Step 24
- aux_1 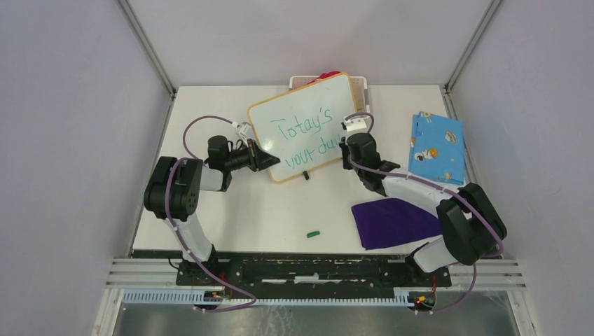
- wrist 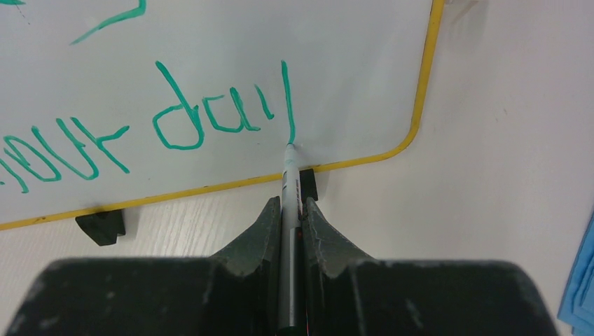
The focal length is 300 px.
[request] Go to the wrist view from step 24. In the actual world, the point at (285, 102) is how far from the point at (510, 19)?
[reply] 9.7 in
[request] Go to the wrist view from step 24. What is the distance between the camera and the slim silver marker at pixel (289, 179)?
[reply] 6.2 in
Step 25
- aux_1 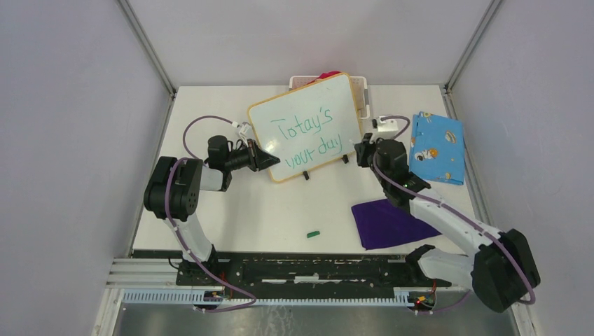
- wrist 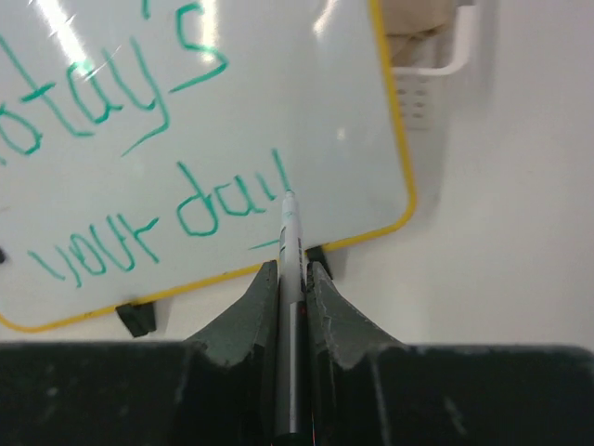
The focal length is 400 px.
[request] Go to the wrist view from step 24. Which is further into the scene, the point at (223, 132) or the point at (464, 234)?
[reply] the point at (464, 234)
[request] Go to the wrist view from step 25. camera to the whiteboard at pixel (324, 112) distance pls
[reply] 9.9 in
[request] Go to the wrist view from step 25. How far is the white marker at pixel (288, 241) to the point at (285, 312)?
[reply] 2.0 in
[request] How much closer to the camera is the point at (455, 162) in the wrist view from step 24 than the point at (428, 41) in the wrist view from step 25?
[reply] 3.1 in
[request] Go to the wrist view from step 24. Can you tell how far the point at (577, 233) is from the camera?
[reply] 9.7 in
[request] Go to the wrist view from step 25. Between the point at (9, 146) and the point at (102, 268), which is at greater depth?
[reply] the point at (102, 268)
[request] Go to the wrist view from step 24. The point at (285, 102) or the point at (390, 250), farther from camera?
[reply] the point at (390, 250)
